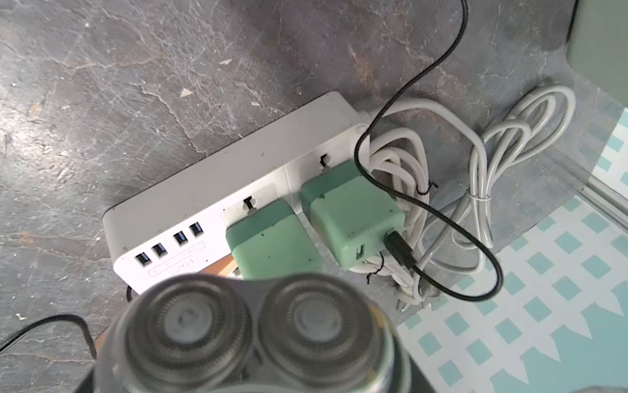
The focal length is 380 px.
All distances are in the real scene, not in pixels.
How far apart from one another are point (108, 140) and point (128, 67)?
37mm

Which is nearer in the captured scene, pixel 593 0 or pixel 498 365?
pixel 593 0

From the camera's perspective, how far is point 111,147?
0.563 ft

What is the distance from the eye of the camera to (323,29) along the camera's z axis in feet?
0.648

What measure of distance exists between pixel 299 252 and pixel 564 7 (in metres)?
0.277

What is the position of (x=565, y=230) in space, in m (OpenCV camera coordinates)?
(0.453, 0.052, 0.802)

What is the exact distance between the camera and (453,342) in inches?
30.14

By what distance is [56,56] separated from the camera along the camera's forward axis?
0.131 m

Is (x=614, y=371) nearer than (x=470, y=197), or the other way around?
(x=470, y=197)

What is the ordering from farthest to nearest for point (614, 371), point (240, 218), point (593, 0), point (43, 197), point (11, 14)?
1. point (614, 371)
2. point (593, 0)
3. point (240, 218)
4. point (43, 197)
5. point (11, 14)

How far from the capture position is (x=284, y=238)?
0.684 ft

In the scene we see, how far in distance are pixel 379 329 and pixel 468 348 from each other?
0.769 m

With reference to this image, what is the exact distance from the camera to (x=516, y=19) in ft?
0.950

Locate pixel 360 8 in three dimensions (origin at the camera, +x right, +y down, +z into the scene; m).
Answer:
(0.024, -0.095, 0.202)

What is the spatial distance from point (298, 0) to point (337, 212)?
0.105 m

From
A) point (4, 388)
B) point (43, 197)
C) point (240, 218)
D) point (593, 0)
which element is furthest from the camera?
point (593, 0)

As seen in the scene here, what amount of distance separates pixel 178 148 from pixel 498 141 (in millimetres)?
324

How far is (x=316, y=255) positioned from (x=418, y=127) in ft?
0.521

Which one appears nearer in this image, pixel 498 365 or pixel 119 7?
pixel 119 7

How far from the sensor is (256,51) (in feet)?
0.598

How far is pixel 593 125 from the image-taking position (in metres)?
0.552

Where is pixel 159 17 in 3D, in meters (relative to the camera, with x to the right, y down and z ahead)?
(-0.064, -0.070, 0.144)

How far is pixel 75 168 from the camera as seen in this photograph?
0.169 m
